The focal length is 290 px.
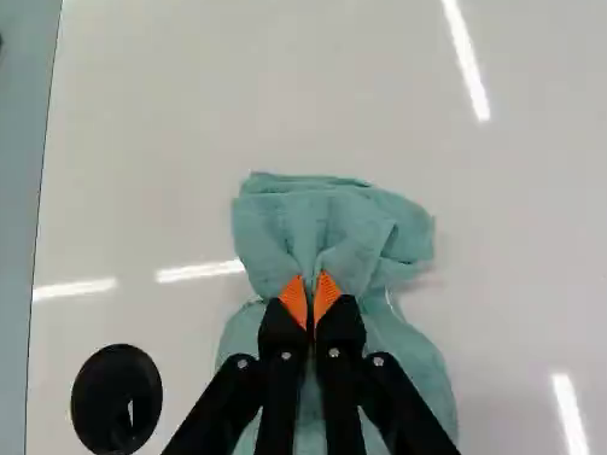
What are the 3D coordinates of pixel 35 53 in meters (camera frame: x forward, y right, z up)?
(1.585, -1.462, 0.949)

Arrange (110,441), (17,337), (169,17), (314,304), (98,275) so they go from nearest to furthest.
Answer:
(314,304) < (110,441) < (98,275) < (169,17) < (17,337)

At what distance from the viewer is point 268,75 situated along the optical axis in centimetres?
28.2

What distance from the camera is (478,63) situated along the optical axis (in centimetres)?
24.9

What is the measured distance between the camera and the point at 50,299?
25.3 cm

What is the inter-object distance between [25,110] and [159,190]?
1.868 metres

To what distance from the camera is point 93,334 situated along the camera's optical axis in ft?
0.784

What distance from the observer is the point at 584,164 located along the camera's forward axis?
21.0 cm

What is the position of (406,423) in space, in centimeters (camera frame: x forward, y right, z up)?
(9.5, 3.5, -6.7)

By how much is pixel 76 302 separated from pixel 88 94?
217 millimetres

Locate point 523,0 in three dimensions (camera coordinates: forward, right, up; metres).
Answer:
(0.257, 0.198, 0.205)

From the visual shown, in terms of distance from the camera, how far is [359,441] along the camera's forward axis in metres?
0.090

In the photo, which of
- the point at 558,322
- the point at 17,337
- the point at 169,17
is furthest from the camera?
the point at 17,337

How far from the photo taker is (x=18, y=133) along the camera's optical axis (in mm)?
1458

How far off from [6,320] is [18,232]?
38.7cm

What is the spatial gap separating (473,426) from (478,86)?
0.258 metres

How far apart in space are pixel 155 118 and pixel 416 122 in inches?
9.70

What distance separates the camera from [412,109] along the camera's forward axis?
9.79 inches

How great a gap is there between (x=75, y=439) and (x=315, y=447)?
7.93 inches

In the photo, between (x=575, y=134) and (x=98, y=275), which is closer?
(x=575, y=134)

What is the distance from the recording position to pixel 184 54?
30.5 centimetres

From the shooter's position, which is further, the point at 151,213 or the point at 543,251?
the point at 151,213

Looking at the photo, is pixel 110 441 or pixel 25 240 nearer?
pixel 110 441
